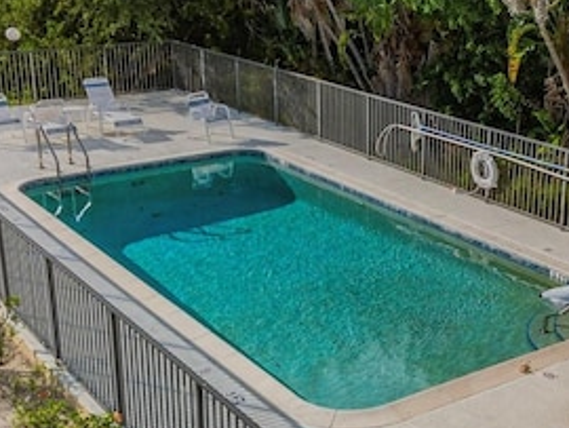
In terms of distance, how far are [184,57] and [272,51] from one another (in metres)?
2.02

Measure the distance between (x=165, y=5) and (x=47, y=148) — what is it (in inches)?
192

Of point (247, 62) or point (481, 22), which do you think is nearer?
point (481, 22)

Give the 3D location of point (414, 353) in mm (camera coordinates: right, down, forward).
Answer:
(1449, 1553, 10576)

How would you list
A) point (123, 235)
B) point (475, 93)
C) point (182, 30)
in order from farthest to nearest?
point (182, 30) → point (475, 93) → point (123, 235)

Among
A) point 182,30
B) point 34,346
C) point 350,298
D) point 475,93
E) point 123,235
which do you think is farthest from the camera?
point 182,30

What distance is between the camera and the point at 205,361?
9.63 m

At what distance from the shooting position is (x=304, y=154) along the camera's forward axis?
57.4 feet

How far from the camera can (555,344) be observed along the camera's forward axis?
975cm

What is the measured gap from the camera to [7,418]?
28.7ft

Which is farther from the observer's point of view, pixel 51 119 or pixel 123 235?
pixel 51 119

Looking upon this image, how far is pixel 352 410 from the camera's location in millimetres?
9014

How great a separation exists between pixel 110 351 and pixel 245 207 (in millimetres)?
7957

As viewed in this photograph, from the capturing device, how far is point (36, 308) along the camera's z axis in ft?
32.7

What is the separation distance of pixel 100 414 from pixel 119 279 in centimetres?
361

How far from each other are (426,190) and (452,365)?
531 centimetres

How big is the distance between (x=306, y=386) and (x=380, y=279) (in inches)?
124

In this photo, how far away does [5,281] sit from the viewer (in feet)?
35.3

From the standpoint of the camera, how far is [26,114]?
59.9 ft

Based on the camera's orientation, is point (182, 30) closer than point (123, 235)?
No

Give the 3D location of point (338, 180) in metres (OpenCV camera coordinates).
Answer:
(0.91, -0.56, 16.03)

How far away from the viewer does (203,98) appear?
65.8 ft

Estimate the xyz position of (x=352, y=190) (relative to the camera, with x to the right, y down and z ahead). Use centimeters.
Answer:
(113, -38, 1560)
